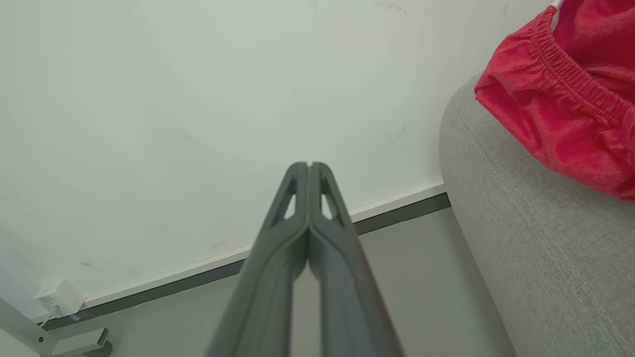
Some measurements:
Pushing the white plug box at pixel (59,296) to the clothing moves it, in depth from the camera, closer
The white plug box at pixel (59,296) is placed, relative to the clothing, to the left in this shot.
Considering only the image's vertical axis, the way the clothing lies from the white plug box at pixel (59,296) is up.
